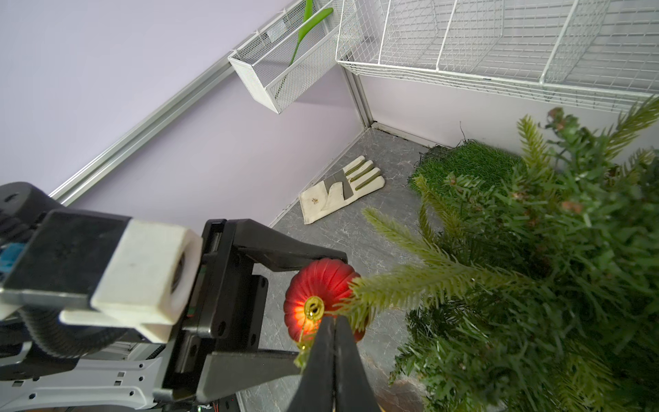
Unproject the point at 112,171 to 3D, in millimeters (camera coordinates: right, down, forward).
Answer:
(-463, -57, 487)

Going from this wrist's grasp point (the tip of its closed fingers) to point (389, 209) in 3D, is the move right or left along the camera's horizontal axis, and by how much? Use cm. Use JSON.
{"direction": "right", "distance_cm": 14.5}

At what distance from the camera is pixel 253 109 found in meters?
0.598

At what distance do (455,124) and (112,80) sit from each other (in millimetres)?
714

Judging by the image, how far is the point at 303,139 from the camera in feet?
2.325

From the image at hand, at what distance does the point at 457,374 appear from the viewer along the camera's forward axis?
0.085m

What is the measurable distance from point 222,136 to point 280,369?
56.0 centimetres

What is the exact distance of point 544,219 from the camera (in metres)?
0.126

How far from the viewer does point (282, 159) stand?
2.279ft

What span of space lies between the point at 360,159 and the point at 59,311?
68.3 centimetres

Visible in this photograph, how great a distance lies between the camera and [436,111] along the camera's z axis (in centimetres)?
55.7

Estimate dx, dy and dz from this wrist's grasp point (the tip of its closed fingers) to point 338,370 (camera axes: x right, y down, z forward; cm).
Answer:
(0.1, -0.7, -3.2)

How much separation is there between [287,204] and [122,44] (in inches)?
19.75

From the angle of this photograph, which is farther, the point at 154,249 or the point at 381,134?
the point at 381,134

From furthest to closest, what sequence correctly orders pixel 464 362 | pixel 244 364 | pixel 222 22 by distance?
pixel 222 22 > pixel 244 364 > pixel 464 362

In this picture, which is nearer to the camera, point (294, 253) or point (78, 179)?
point (294, 253)

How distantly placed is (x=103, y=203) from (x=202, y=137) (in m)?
0.242

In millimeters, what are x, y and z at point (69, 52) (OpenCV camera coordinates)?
(-453, -237, 399)

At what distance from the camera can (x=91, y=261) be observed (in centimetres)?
7.5

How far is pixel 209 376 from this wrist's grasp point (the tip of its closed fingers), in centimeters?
7.1

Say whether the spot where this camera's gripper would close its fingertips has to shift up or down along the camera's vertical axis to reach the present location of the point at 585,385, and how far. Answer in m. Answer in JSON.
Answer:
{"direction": "down", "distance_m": 0.052}

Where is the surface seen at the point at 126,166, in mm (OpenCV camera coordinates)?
(-442, -69, 498)

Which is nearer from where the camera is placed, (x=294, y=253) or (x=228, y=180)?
(x=294, y=253)

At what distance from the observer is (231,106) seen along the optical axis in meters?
0.567

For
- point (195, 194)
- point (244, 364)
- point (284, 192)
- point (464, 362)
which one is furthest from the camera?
point (284, 192)

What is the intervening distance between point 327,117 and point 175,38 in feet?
1.337

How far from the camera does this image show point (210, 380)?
0.115 metres
